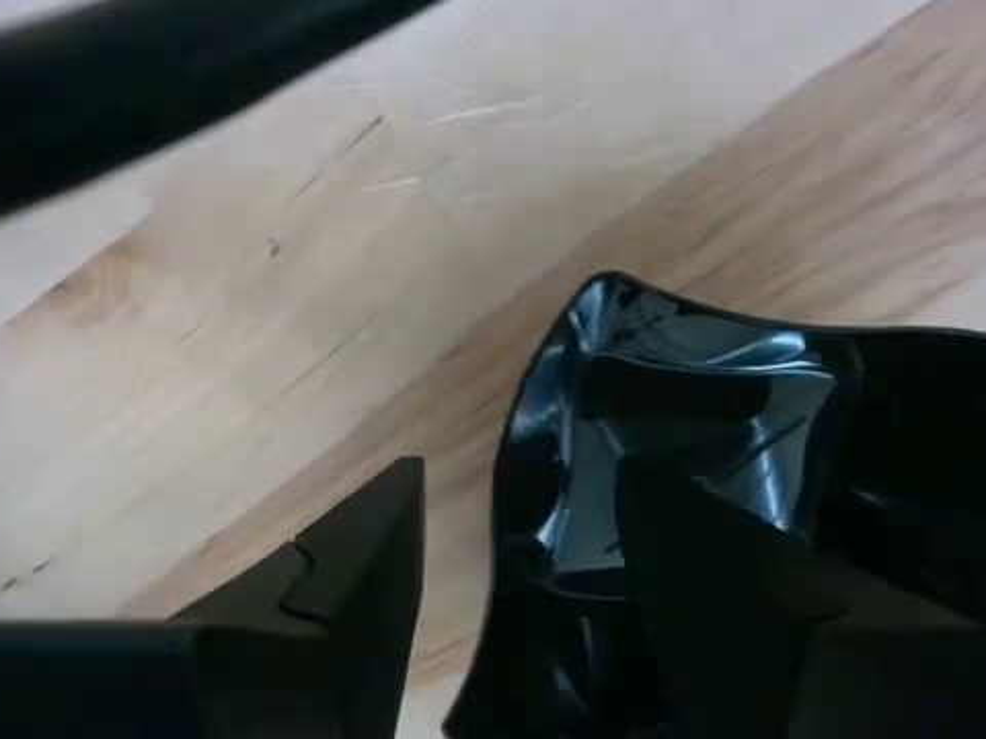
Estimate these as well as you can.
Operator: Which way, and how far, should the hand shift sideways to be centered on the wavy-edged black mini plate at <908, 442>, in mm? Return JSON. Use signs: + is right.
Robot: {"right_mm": 61}
